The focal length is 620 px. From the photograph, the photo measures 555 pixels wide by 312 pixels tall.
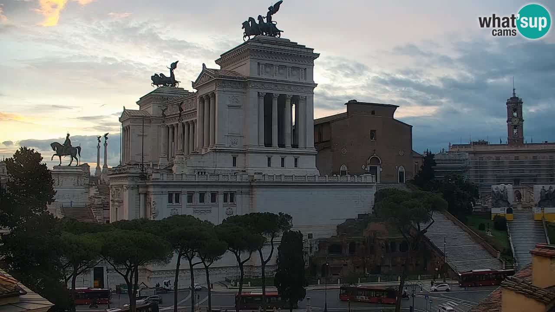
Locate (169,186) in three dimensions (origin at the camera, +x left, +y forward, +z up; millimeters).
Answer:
(11293, 65125, -3191)

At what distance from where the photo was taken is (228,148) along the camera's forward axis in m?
74.3

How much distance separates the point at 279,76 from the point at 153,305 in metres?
36.5

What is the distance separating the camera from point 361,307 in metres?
54.9

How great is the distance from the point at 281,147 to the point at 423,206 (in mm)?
21598

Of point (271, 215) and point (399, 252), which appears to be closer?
point (271, 215)

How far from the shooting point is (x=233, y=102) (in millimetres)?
75688

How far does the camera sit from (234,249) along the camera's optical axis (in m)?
53.2

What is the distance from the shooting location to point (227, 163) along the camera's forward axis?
7394cm

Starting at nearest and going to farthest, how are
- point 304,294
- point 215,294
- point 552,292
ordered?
1. point 552,292
2. point 304,294
3. point 215,294

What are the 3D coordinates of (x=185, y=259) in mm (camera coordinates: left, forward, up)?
(9408, 64000, -10653)

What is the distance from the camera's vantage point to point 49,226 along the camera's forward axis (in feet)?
114

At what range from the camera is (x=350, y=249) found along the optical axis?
69500 millimetres

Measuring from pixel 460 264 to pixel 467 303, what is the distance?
1360cm

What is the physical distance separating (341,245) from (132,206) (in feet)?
75.8

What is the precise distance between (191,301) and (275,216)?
40.4ft

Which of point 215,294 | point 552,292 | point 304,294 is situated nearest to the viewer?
point 552,292

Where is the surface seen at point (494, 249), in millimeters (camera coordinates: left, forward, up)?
(-25335, 72688, -10887)

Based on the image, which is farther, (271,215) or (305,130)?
(305,130)

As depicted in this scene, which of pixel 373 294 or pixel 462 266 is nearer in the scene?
pixel 373 294

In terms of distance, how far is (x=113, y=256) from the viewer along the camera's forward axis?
4384 cm

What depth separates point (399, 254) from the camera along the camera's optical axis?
233 ft

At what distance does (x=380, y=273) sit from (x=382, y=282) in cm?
404
